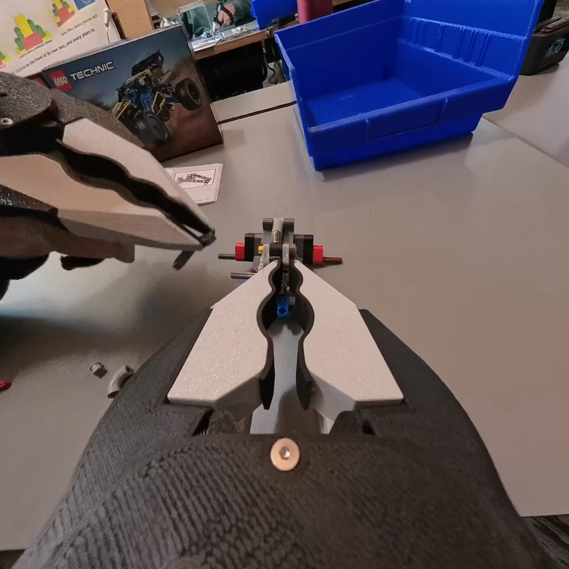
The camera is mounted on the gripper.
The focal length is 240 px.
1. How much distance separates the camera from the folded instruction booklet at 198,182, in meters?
0.342
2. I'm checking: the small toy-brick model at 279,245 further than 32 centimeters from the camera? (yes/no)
no
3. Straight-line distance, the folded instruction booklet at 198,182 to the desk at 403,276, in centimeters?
29.6
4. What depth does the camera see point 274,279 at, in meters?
0.119
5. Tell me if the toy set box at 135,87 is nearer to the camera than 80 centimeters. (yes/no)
yes
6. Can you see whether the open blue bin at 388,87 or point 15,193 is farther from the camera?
open blue bin at 388,87
